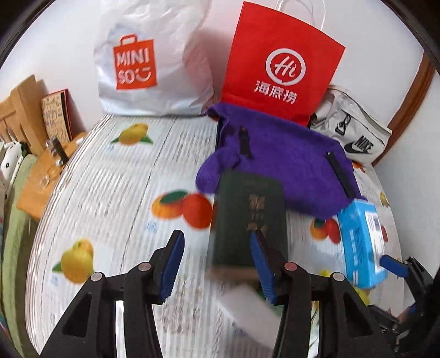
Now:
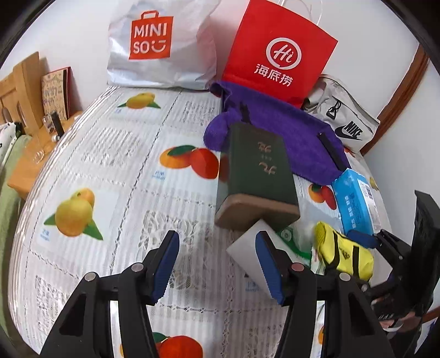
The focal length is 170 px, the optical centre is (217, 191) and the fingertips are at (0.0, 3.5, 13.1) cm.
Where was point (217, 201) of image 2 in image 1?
[208, 253]
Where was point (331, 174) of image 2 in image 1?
[337, 206]
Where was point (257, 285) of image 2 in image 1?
[244, 332]
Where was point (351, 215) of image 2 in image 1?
[354, 251]
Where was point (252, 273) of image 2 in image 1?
[240, 321]
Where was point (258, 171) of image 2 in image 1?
[246, 235]
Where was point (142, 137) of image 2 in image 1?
[134, 181]
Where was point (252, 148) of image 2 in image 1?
[242, 206]
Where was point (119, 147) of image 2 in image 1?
[112, 194]
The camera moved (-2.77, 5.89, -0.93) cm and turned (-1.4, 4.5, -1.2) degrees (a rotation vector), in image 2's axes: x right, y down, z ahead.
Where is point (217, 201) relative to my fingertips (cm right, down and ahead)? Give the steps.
In image 1: (208, 253)
Lens distortion: too large to triangulate
Estimated depth ≈ 19.0 cm
Right of the camera = (x - centre x) · depth / focal length = (217 - 217) · 19.0 / 170 = 0.0 cm
Down from the camera = (y - centre y) · depth / focal length = (201 - 191) · 19.0 / 170 = 1.1 cm
From the fingertips = (right, down, depth) - fingertips = (0.0, 1.1, 19.0) - (0.0, 3.5, 13.1) = (0.0, -2.4, 5.9) cm
Is that point where the fingertips would close? no
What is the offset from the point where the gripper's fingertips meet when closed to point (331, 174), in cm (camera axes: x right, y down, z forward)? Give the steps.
In image 1: (337, 206)
Lens distortion: too large to triangulate
Estimated depth ≈ 26.9 cm
Right of the camera ≈ 21.8 cm
Down from the camera ≈ -3.1 cm
From the fingertips = (right, down, depth) - fingertips = (21.8, -3.1, 26.9) - (0.0, 3.5, 13.1) = (21.8, -6.6, 13.8) cm
Is that point where the fingertips would close? no
